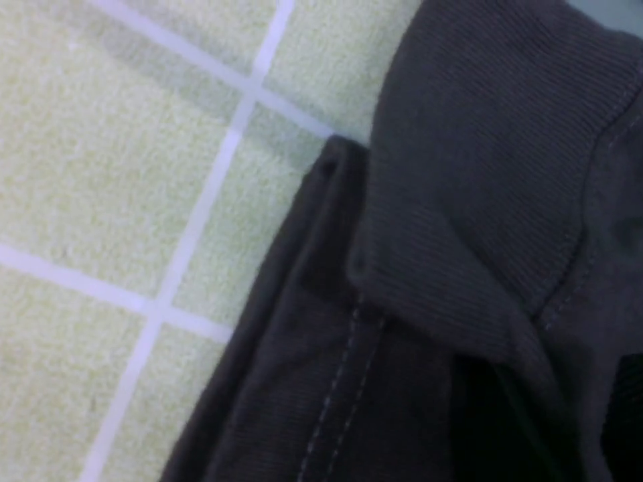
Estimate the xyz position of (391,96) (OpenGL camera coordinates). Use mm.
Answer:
(12, 25, -106)

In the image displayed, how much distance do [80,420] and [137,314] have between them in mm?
16

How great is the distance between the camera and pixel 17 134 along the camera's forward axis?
0.266 ft

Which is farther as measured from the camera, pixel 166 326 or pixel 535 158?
pixel 535 158

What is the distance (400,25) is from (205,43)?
3.8 cm

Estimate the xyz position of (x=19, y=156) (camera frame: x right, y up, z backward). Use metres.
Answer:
(-0.040, 0.011, -0.081)

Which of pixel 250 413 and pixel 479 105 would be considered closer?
pixel 250 413

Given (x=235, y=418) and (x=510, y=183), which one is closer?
(x=235, y=418)

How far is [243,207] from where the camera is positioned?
95 mm

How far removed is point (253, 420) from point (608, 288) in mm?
78

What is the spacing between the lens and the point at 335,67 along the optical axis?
4.12 inches

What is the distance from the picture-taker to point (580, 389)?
0.118 meters

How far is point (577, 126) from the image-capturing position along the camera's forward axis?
0.122 meters

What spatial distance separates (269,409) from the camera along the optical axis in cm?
9.4

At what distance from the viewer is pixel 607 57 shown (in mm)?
123

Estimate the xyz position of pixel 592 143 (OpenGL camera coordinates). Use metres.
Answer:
(0.055, 0.020, -0.123)

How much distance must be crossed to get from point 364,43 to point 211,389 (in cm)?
6.4

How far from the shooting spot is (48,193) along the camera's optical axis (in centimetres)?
8.3

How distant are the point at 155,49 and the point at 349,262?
0.044 metres

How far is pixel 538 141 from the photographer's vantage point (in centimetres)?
12.0
